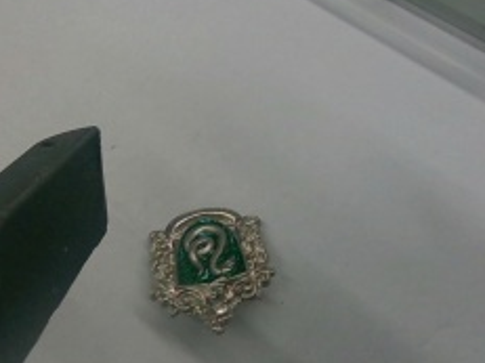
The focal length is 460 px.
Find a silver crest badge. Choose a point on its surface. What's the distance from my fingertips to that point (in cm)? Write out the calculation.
Where the fingertips would meet: at (293, 145), depth ≈ 11.2 cm
Silver crest badge: at (213, 271), depth ≈ 12.8 cm
Forward = object depth − fingertip depth = 12.8 − 11.2 = 1.6 cm
Right of the fingertips ≈ -2.1 cm
Down from the fingertips ≈ 3.6 cm
Total distance = √(forward² + right² + down²) = √(1.6² + (-2.1)² + 3.6²) = 4.5 cm
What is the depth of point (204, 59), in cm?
17.9
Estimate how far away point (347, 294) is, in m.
0.13
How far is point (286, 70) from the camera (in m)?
0.18
